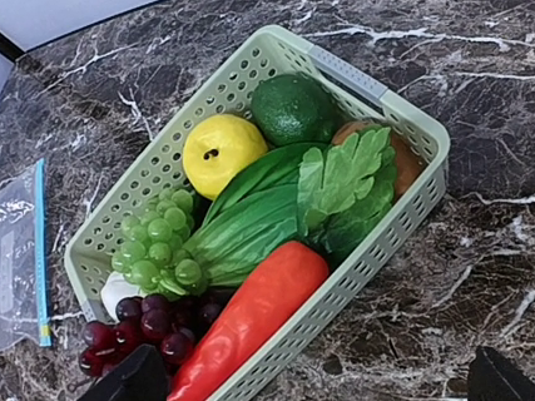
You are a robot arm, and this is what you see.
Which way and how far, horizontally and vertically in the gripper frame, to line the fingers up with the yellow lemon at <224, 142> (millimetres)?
left: 75 mm; down: 50 mm
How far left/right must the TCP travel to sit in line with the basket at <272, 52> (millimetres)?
left: 41 mm
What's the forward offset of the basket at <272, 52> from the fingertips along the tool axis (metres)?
0.33 m
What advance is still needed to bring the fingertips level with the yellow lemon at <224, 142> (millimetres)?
253 mm
